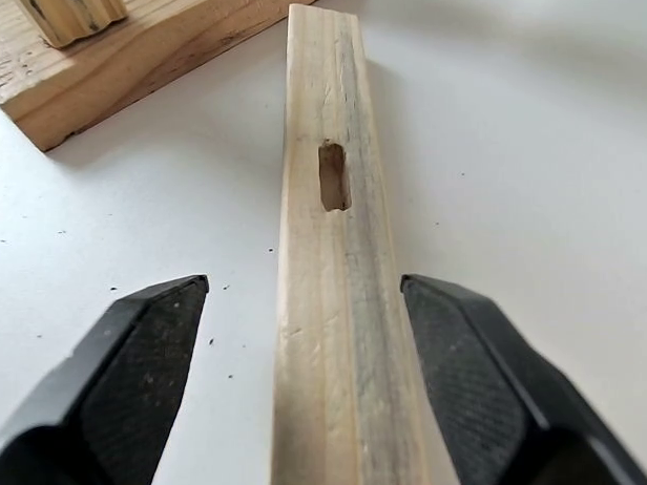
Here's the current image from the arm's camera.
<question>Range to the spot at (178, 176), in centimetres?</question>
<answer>Looks like 13.5cm.</answer>
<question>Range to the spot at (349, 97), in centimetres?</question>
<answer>Looks like 14.2cm.</answer>
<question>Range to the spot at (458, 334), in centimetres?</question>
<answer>Looks like 6.9cm.</answer>
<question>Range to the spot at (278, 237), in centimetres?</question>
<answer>Looks like 12.6cm.</answer>
